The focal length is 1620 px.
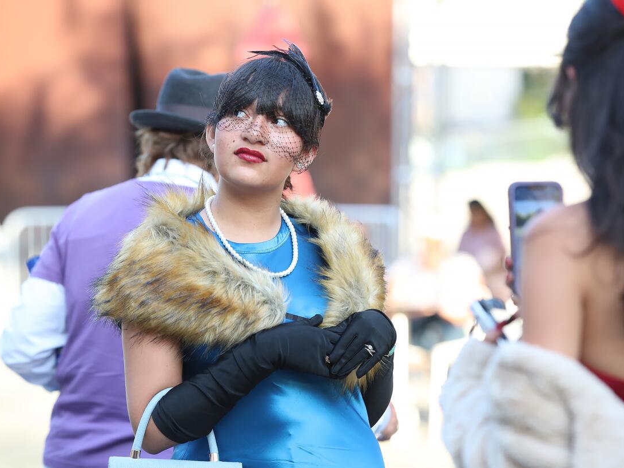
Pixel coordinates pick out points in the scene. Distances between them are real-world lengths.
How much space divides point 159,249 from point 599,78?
3.97 feet

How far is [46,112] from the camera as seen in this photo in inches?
688

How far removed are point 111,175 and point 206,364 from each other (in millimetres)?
14416

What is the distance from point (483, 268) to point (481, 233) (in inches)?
29.7

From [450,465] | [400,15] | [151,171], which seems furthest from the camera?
[400,15]

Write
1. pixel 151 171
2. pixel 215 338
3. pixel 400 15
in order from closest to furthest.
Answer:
pixel 215 338
pixel 151 171
pixel 400 15

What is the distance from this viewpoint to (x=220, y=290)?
369 cm

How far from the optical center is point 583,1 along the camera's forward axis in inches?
128

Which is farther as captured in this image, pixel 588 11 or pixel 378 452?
pixel 378 452

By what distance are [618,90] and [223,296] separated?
1.13 meters

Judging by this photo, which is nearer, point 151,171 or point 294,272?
point 294,272

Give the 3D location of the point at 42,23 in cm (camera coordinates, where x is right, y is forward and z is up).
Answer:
(-287, 1727, 224)

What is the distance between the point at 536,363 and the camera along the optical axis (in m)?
2.98

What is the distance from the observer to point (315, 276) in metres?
4.14

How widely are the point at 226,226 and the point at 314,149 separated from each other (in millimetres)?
396

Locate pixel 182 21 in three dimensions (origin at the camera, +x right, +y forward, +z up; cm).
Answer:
(-143, 1793, 234)

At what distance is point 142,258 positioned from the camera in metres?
3.74

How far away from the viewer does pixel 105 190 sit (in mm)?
5543

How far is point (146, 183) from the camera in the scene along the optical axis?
17.9 ft

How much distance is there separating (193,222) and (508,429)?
4.06ft

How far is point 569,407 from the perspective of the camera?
2.95m

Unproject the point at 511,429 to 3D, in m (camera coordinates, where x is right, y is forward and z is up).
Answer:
(0.37, 3.04, -0.37)

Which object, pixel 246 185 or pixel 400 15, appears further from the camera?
pixel 400 15
